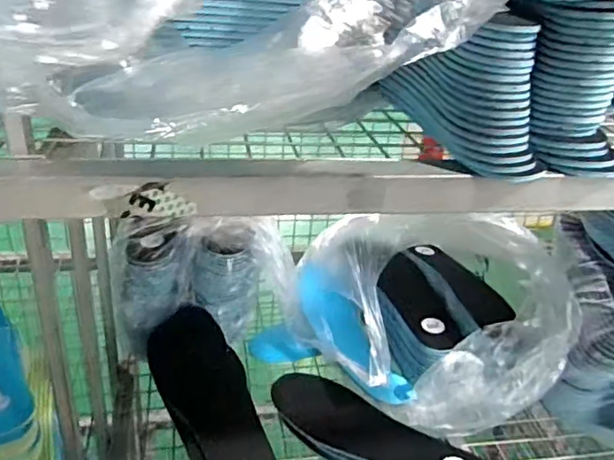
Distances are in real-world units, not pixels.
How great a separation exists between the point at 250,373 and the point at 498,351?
11.52 inches

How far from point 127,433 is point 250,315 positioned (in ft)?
0.640

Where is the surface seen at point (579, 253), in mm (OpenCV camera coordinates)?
(334, 29, 727)

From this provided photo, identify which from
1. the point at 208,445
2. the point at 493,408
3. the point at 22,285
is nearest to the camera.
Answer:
the point at 208,445

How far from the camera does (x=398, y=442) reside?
633mm

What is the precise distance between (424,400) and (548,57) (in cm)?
43.0

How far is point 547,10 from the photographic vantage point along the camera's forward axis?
0.342m

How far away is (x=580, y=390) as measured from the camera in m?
0.638

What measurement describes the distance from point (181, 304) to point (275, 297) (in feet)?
0.412

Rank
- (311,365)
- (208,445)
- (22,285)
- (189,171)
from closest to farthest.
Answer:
(189,171), (208,445), (311,365), (22,285)

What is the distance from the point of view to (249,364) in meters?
0.727

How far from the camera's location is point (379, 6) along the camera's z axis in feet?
1.101

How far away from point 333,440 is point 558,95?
1.420 feet

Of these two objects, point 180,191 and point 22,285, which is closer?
point 180,191

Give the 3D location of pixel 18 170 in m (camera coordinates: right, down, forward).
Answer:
(-0.157, -0.032, 0.313)

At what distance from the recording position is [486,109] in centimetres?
35.1

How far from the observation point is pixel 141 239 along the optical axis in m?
0.678

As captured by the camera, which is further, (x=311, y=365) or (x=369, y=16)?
(x=311, y=365)

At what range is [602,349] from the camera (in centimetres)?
61.6

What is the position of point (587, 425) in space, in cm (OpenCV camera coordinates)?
(31.7, 22.2, 67.1)

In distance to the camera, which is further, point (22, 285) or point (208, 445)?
point (22, 285)

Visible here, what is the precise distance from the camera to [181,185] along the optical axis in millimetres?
316

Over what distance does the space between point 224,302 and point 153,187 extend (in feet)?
1.331
